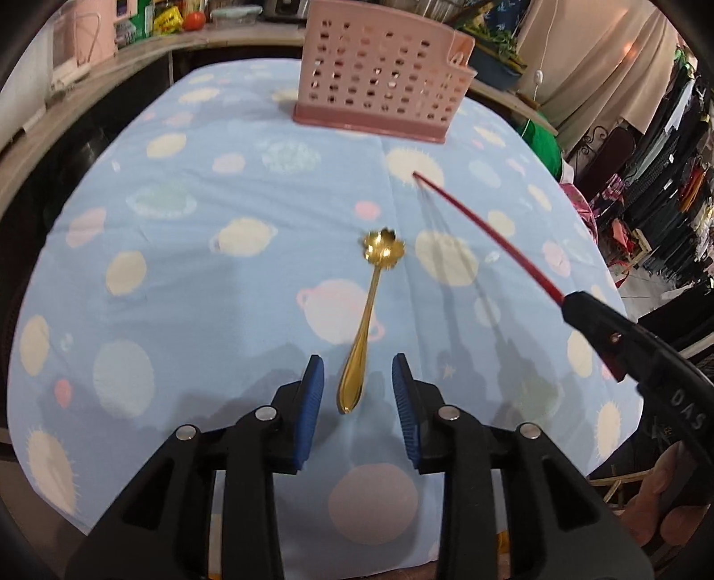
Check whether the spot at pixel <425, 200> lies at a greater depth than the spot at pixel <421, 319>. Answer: Yes.
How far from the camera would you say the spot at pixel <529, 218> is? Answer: 10.2 inches.
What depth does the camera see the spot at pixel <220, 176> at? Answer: 7.5 inches.
